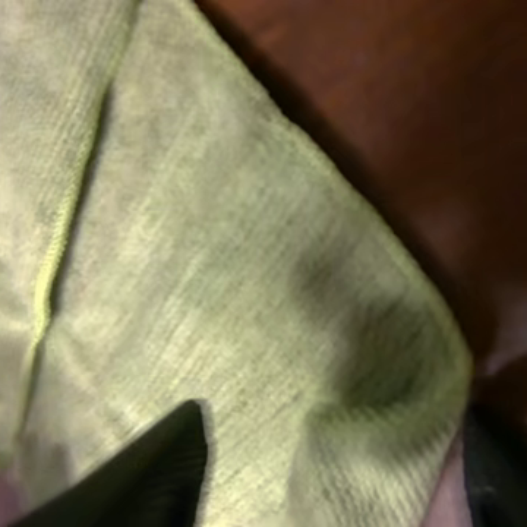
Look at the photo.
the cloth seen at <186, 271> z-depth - 14.0 centimetres
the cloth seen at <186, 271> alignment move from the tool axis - Left: 4.3 centimetres / up: 1.0 centimetres
